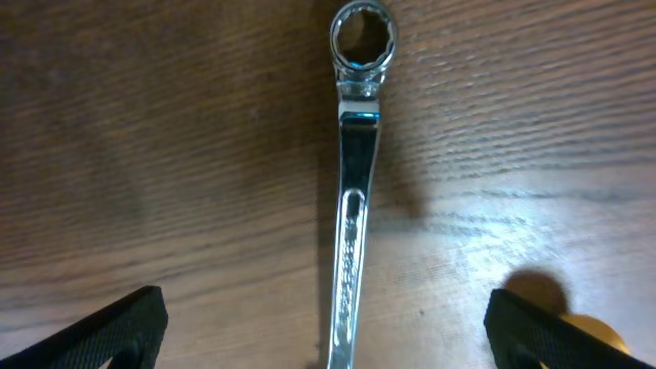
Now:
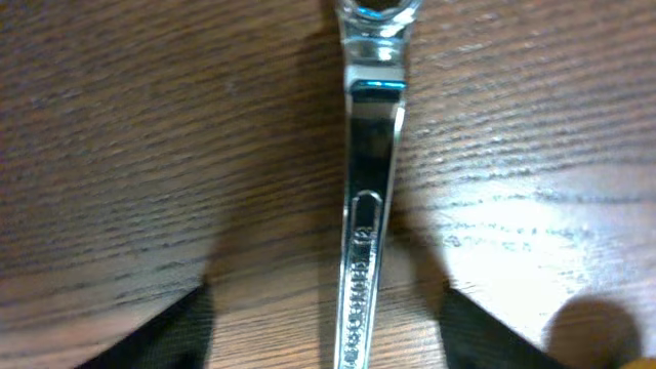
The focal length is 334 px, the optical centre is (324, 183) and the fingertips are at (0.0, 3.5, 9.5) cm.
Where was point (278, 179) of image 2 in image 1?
[288, 181]
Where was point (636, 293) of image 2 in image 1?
[561, 267]
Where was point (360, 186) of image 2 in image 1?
[350, 186]
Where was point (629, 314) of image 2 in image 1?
[557, 283]
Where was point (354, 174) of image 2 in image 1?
[345, 178]
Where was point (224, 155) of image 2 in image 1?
[247, 163]
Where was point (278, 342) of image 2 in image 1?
[288, 308]
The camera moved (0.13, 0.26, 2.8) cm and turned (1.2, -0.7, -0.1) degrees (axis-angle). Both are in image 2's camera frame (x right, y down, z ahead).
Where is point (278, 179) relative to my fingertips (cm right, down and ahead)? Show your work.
Match in image 1: (288, 181)
Lens distortion: small
Without the rotation = (288, 181) rotated by (-1.2, 0.7, 0.1) degrees = (292, 188)
Shift in x = 292 - 278 = 14 px
Pixels from centre = 292 - 324 = -32 px
Depth = (focal length * move right - pixels from centre * move ahead) / shift = (334 * 0.13 - (-32) * 2.8) / 14 = (43.42 - (-89.6)) / 14 = 133.02 / 14 = 9.5 cm
Right of the camera = (x - centre x) * depth / focal length = (278 - 324) * 9.5 / 334 = -1.3 cm
Down from the camera = (y - centre y) * depth / focal length = (179 - 183) * 9.5 / 334 = -0.1 cm
Offset = (right, down, depth) - fingertips = (-1.3, -0.1, 9.5) - (0.0, 3.5, 9.5) = (-1.3, -3.6, 0.0) cm
Is that point where the fingertips would close? no
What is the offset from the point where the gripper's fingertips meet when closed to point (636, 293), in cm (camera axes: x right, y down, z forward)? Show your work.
Match in image 1: (561, 267)
Lens distortion: small
Without the rotation = (561, 267) rotated by (-1.2, 0.7, 0.1) degrees = (568, 276)
Shift in x = 568 - 636 = -68 px
Pixels from centre = 568 - 324 = 244 px
Depth = (focal length * move right - pixels from centre * move ahead) / shift = (334 * 0.13 - 244 * 2.8) / (-68) = (43.42 - 683.2) / (-68) = -639.78 / (-68) = 9.4 cm
Right of the camera = (x - centre x) * depth / focal length = (636 - 324) * 9.4 / 334 = 8.8 cm
Down from the camera = (y - centre y) * depth / focal length = (293 - 183) * 9.4 / 334 = 3.1 cm
Offset = (right, down, depth) - fingertips = (8.8, 3.1, 9.4) - (0.0, 3.5, 9.5) = (8.8, -0.4, -0.1) cm
Is that point where the fingertips would close? no
